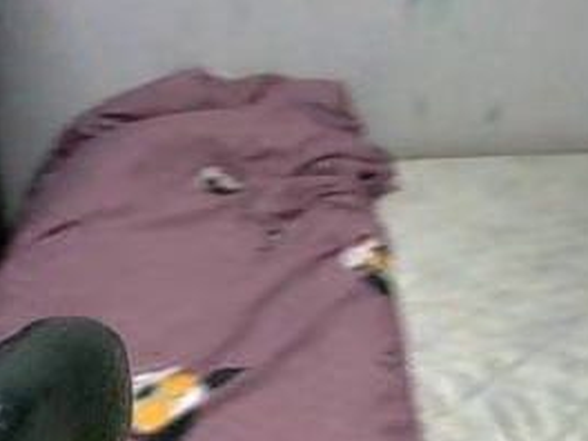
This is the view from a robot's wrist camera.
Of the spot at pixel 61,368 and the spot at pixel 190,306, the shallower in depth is the spot at pixel 61,368.
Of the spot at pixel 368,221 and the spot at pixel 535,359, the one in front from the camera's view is the spot at pixel 535,359.
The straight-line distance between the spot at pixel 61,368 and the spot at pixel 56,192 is 108.8 cm.
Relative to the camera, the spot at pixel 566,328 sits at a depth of 88.1 cm.
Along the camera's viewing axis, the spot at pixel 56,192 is 113.7 cm out.
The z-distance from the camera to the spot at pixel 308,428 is 71.3 cm.
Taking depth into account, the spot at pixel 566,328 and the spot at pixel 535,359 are 7.2 cm apart.
